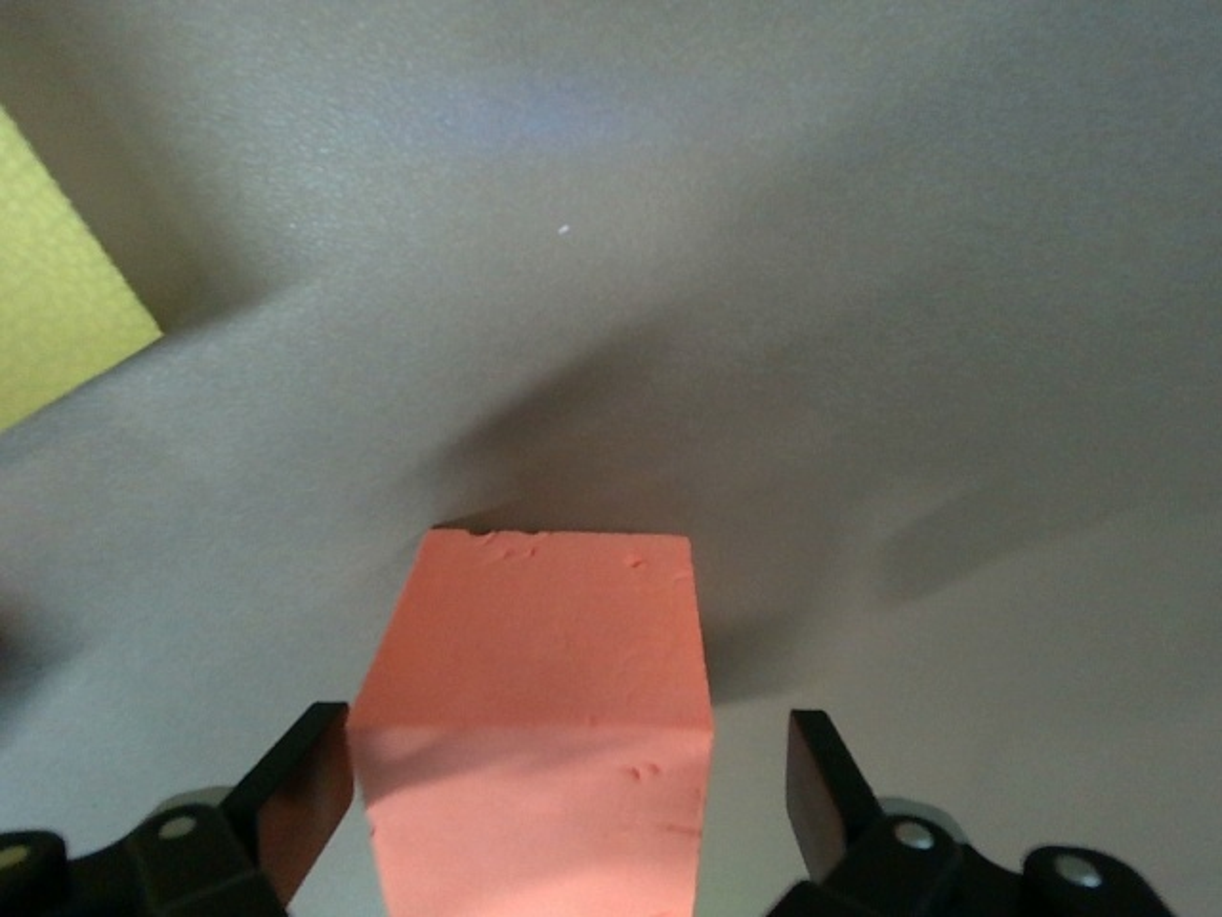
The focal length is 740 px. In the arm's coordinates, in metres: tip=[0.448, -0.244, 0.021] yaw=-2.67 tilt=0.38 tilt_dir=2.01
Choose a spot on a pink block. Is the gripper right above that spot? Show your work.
Pink block: at (531, 717)
Spot straight below the gripper: (570, 746)
Offset right in the image ≈ -0.002 m
Offset up in the image ≈ 0.037 m
Image right, in the arm's axes = (cos(yaw), sin(yaw)) = (cos(-2.67), sin(-2.67)) = (-0.891, -0.454)
Image up, in the arm's axes = (-sin(yaw), cos(yaw)) = (0.454, -0.891)
Move = offset right · image right + offset up · image up = -0.002 · (-0.891, -0.454) + 0.037 · (0.454, -0.891) = (0.019, -0.032) m
Target = tip + move = (0.448, -0.244) + (0.019, -0.032) = (0.467, -0.276) m
Length of the move = √(0.019² + (-0.032)²) = 0.037 m
Lined up (within 0.02 m)? 0.037 ≥ 0.02, so no
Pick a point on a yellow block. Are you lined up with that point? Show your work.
Yellow block: at (73, 319)
Spot straight below the gripper: (570, 746)
Offset right in the image ≈ -0.084 m
Offset up in the image ≈ 0.097 m
Image right, in the arm's axes = (cos(yaw), sin(yaw)) = (cos(-2.67), sin(-2.67)) = (-0.891, -0.454)
Image up, in the arm's axes = (-sin(yaw), cos(yaw)) = (0.454, -0.891)
Move = offset right · image right + offset up · image up = -0.084 · (-0.891, -0.454) + 0.097 · (0.454, -0.891) = (0.119, -0.048) m
Target = tip + move = (0.448, -0.244) + (0.119, -0.048) = (0.567, -0.292) m
Length of the move = √(0.119² + (-0.048)²) = 0.128 m
Lined up (within 0.02 m)? 0.128 ≥ 0.02, so no
